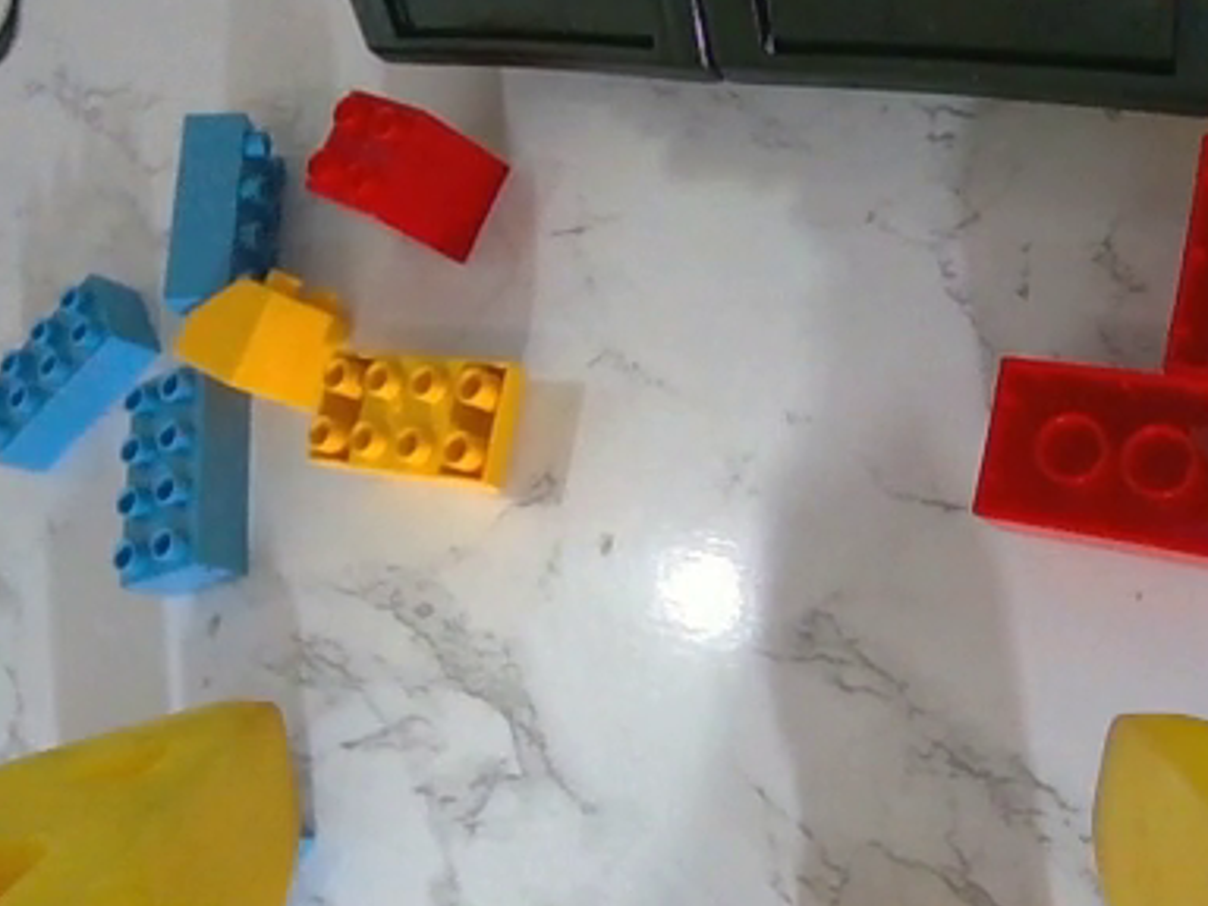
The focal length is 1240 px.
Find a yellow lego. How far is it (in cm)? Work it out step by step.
Position in the image: (426, 419)
Edges: (406, 477), (423, 359)
Size in the image = sqrt((423 - 406)**2 + (477 - 359)**2) = 119 px
True size ~ 3.0 cm
Depth = focal length * true size / size in the image = 1240 * 3.0 / 119 = 31.3 cm
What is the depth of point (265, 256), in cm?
38.6
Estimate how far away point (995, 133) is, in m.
0.285
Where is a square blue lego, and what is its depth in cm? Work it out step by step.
Position in the image: (83, 357)
Edges: (29, 341), (103, 414)
Size in the image = sqrt((103 - 29)**2 + (414 - 341)**2) = 104 px
True size ~ 3.5 cm
Depth = focal length * true size / size in the image = 1240 * 3.5 / 104 = 41.7 cm
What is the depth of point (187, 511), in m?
0.351
